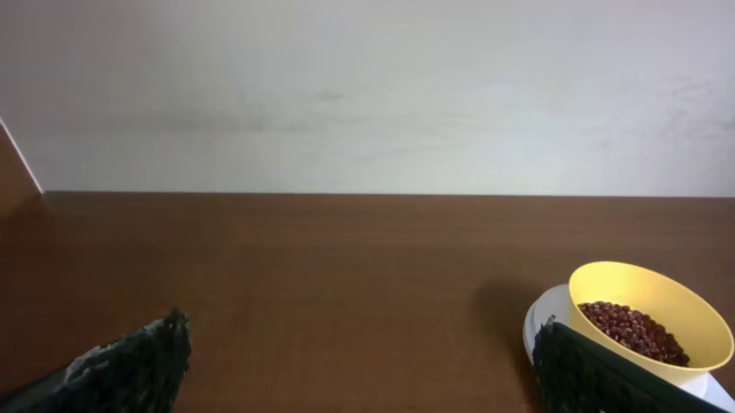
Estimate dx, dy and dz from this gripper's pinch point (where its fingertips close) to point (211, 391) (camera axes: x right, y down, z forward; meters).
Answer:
(-0.142, 0.136, 0.244)

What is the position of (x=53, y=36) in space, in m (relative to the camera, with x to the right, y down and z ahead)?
(-0.440, -0.239, 0.517)

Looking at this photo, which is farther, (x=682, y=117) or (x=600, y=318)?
(x=682, y=117)

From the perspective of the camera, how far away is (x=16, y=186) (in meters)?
0.606

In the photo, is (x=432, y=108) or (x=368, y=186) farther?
(x=368, y=186)

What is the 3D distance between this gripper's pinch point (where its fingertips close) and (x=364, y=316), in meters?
0.337

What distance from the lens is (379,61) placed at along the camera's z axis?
1.778 feet

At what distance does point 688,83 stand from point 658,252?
0.266 metres

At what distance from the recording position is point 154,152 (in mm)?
613

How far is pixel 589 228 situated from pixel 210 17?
63.3cm

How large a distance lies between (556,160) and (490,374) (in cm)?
41.1

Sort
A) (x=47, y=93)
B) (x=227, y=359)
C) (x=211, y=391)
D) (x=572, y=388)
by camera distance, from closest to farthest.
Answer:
(x=572, y=388) < (x=211, y=391) < (x=227, y=359) < (x=47, y=93)

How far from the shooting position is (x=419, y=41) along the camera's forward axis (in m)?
0.528

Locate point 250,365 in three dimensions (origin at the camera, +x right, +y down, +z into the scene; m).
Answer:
(-0.115, 0.155, 0.364)

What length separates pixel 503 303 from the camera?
43.7 centimetres

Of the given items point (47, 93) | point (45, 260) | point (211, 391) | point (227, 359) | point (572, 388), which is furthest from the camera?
point (47, 93)

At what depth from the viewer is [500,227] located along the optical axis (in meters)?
0.570

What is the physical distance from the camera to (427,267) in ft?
1.607

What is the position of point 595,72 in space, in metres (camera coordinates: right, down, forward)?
(0.339, -0.200, 0.551)

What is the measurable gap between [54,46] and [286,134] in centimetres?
34.1

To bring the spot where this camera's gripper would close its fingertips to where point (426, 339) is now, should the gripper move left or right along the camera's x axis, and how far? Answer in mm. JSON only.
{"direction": "right", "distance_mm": 63}

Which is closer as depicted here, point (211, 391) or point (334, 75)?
point (211, 391)

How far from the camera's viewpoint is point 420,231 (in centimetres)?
55.9

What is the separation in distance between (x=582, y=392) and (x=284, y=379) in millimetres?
323

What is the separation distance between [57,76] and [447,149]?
601 millimetres

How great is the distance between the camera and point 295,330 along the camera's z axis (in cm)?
40.0

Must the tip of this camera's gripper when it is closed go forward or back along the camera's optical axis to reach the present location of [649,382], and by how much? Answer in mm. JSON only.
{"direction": "back", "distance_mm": 31}
